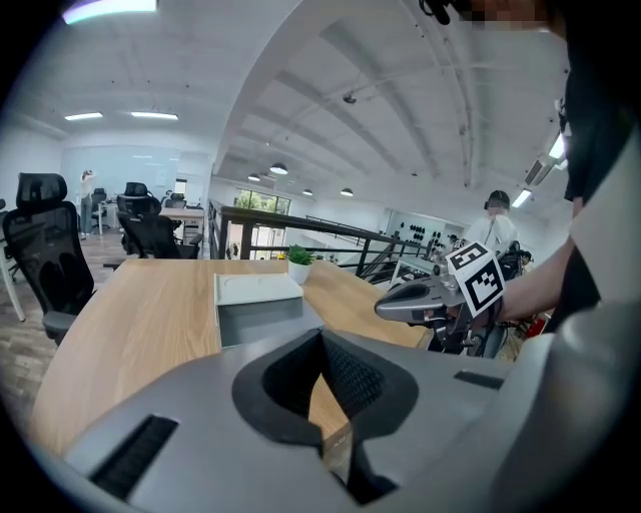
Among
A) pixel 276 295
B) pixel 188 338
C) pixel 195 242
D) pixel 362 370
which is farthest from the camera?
pixel 195 242

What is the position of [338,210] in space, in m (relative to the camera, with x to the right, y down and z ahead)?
(0.716, -2.022, 6.377)

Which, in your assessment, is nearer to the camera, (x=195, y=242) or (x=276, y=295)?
(x=276, y=295)

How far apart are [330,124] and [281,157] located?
2.71 meters

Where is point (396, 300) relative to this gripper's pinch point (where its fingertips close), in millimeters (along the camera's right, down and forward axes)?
(114, 16, 117)

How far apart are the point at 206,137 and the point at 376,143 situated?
5.12 metres

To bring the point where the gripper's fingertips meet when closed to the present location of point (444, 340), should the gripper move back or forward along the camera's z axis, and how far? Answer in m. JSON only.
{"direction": "forward", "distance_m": 0.087}

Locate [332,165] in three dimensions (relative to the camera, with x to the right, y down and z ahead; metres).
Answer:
(0.420, -3.683, 5.520)

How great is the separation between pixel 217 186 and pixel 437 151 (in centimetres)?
757.0

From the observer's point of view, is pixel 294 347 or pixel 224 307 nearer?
pixel 294 347

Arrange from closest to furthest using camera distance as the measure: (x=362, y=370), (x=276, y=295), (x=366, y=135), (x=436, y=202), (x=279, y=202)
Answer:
(x=362, y=370), (x=276, y=295), (x=366, y=135), (x=436, y=202), (x=279, y=202)

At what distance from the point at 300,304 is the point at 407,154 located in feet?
17.44

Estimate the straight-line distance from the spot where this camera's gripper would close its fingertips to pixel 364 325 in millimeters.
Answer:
430

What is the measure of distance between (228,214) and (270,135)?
16.006 ft

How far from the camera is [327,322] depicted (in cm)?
45.8

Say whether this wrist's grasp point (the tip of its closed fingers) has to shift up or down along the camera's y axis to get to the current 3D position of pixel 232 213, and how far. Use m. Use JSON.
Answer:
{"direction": "up", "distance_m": 0.305}

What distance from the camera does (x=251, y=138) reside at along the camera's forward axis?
12.677 ft

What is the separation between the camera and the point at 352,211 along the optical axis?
6.14 meters

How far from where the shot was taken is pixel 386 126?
284.6 centimetres

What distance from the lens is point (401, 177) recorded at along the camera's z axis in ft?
16.45

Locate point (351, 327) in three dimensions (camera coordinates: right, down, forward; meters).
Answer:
(0.095, 0.225, 0.456)

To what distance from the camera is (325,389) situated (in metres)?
0.24

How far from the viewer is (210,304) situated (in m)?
0.39

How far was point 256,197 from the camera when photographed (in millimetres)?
5918

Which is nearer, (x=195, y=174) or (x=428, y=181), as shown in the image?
(x=195, y=174)

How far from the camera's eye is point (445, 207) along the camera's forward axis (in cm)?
435.0

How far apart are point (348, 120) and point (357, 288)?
4180mm
